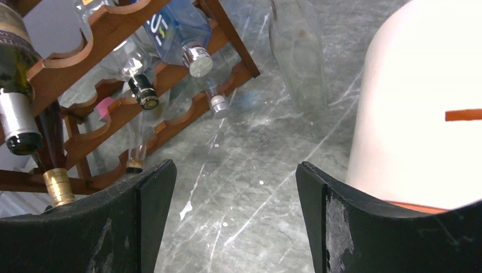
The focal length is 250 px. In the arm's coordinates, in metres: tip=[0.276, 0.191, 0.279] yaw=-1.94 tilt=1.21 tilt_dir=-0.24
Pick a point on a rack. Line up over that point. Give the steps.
Rack: pixel (114, 22)
Spot straight below the gripper: (298, 197)
Offset right in the image ≈ -0.156 m
Offset up in the image ≈ 0.175 m
Image right, in the arm's axes = (cos(yaw), sin(yaw)) = (cos(-1.94), sin(-1.94)) = (-0.361, -0.933)
Image up, in the arm's axes = (-sin(yaw), cos(yaw)) = (0.933, -0.361)
Move = offset right · image right + offset up · image up = -0.156 · (-0.361, -0.933) + 0.175 · (0.933, -0.361) = (0.220, 0.082) m
Goal = tip + move = (0.276, 0.191) + (0.220, 0.082) = (0.496, 0.273) m
Length of the move = √(0.220² + 0.082²) = 0.235 m
Lined up before the move (within 0.02 m)? 0.235 ≥ 0.02, so no
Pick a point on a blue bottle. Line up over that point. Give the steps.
Blue bottle: pixel (178, 29)
Spot straight below the gripper: (298, 197)
Offset right in the image ≈ -0.105 m
Offset up in the image ≈ 0.188 m
Image right, in the arm's axes = (cos(yaw), sin(yaw)) = (cos(-1.94), sin(-1.94)) = (-0.361, -0.933)
Image up, in the arm's axes = (-sin(yaw), cos(yaw)) = (0.933, -0.361)
Move = offset right · image right + offset up · image up = -0.105 · (-0.361, -0.933) + 0.188 · (0.933, -0.361) = (0.213, 0.030) m
Goal = tip + move = (0.276, 0.191) + (0.213, 0.030) = (0.489, 0.221) m
Length of the move = √(0.213² + 0.030²) = 0.215 m
Lined up before the move (within 0.02 m)? 0.215 ≥ 0.02, so no
